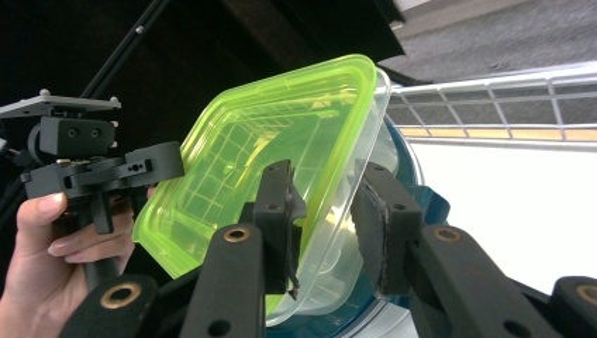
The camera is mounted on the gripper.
1. How far does the point at (130, 72) lie from the point of view of this shot? (in cm) Number only.
103.8
2. the depth at the point at (107, 61)? (in cm) Number only.
96.8
3. In this picture, how far from the camera is the point at (79, 151)? (in cm) Number only.
24.5
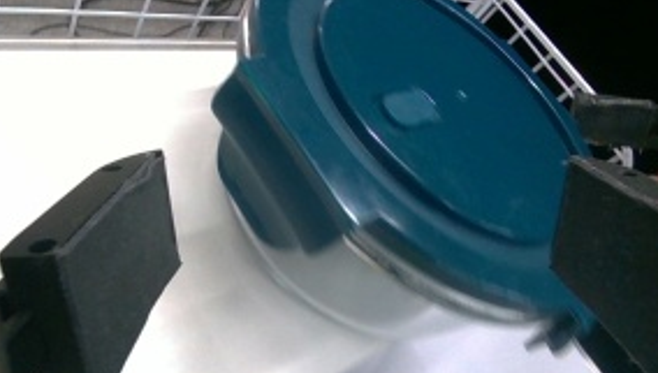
4. How far does the point at (635, 286) lie from the point of view of this shot? (in cm) Number only.
8.5
5. the depth at the point at (249, 249)? (in cm) Number only.
17.7
6. In this picture, how far from the camera is the point at (520, 269)? (in cm) Number only.
13.4
